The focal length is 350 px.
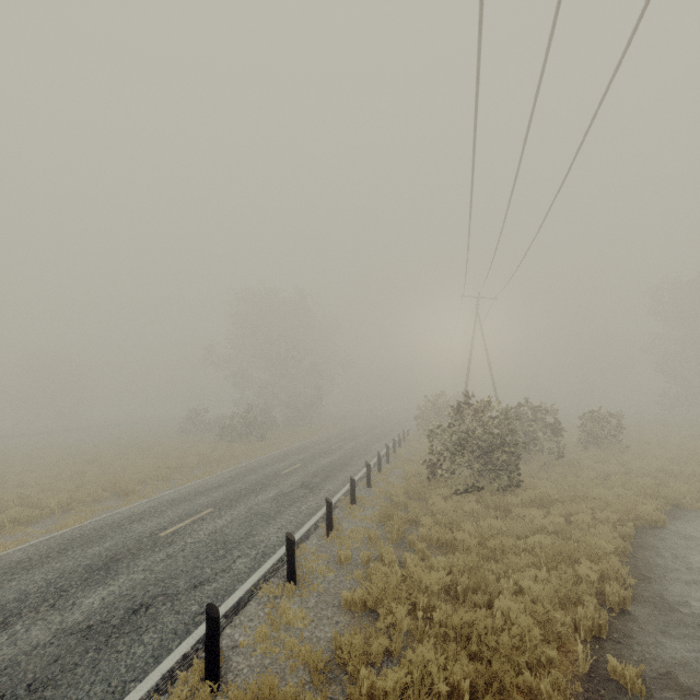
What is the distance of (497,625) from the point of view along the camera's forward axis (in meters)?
5.60

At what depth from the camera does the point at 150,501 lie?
43.4ft

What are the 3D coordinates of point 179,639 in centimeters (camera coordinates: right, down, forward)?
(-272, 462, 559)

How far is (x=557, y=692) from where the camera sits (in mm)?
4496

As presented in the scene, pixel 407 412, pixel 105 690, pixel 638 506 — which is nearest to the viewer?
pixel 105 690

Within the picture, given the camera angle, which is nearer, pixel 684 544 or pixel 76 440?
pixel 684 544

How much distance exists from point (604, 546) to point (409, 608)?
5273mm

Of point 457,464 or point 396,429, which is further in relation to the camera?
point 396,429

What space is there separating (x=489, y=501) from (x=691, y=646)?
5748 millimetres

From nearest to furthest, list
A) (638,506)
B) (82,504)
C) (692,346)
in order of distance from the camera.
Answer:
(638,506), (82,504), (692,346)

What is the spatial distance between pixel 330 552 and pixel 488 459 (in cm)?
832

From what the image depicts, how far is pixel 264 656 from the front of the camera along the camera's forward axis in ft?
17.6

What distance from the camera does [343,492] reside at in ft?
44.4

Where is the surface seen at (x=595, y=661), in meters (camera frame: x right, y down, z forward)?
(3.73, 4.73, 5.32)

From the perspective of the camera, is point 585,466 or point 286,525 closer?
point 286,525

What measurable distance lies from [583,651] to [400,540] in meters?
4.50

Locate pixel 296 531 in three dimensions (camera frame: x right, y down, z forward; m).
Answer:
(-1.49, 5.10, 9.85)

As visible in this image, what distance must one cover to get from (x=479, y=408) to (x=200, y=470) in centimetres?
1520

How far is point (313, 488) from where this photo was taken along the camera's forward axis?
1401cm

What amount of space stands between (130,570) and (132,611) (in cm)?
174
